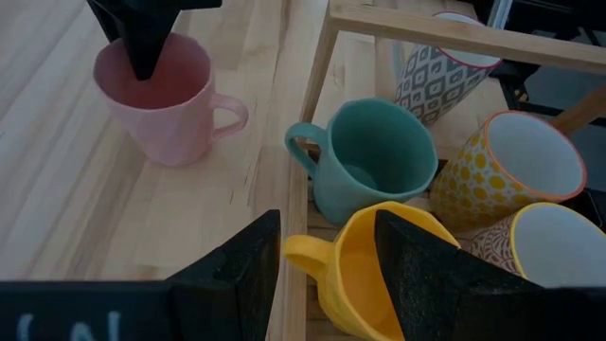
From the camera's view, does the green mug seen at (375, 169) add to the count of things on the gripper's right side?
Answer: yes
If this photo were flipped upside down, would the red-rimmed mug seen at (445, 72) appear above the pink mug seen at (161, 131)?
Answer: no
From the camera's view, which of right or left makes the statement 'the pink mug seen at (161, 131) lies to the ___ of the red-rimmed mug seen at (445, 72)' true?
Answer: left
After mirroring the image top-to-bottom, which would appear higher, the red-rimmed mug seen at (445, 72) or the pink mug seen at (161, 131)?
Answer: the pink mug
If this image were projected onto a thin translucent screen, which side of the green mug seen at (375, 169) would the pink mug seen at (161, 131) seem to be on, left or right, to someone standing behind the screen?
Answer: right
